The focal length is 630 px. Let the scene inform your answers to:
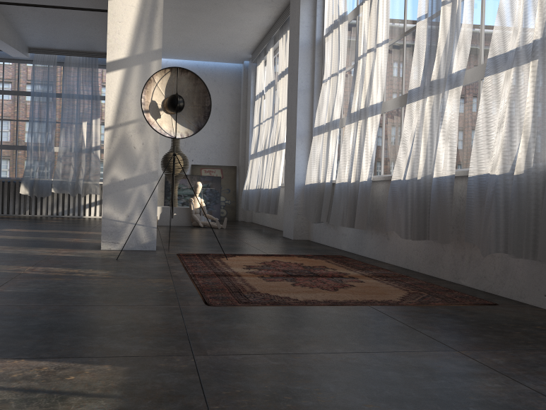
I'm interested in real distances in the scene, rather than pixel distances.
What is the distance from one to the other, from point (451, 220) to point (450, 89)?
102 cm

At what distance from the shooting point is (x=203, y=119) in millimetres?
6456

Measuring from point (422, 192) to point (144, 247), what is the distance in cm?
322

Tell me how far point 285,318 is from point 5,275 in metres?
2.37

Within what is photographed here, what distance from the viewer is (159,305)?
3.50 m

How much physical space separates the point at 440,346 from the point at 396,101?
4088mm

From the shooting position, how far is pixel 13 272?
4.67m

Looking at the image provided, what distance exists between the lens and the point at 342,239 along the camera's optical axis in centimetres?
768

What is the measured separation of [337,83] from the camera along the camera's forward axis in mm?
8125

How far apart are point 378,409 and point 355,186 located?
489cm

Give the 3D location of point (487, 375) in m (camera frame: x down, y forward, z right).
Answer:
(0.62, 2.27, 0.78)

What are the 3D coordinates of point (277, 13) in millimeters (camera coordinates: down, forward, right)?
(-3488, 11392, 73)

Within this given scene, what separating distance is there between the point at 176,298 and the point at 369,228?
3.47m

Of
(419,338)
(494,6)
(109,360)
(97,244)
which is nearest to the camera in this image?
(109,360)

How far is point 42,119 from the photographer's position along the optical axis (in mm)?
14899

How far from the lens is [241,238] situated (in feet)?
30.1

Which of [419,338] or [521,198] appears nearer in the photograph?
[419,338]

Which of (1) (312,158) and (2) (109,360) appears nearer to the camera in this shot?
(2) (109,360)

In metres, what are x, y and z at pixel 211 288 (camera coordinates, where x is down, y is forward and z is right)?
(0.55, 4.13, -0.41)

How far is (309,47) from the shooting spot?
9.27 meters

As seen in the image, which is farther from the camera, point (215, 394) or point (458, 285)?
point (458, 285)

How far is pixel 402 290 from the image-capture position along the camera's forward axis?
433 cm

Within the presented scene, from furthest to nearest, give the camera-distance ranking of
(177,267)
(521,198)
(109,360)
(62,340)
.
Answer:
(177,267), (521,198), (62,340), (109,360)
